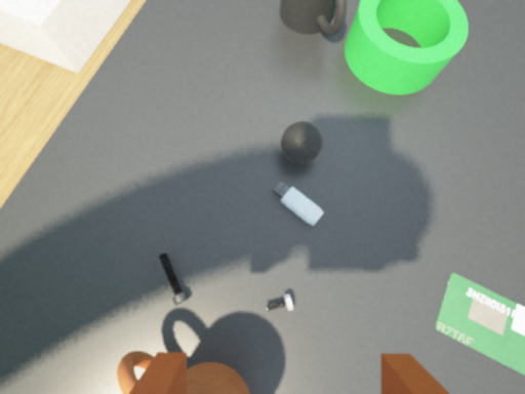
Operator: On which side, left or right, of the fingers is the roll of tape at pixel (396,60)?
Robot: right
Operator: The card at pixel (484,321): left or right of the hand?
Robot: right
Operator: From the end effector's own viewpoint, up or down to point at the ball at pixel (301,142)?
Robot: up
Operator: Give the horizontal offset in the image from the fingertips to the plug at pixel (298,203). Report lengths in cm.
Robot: 2.6 to the right
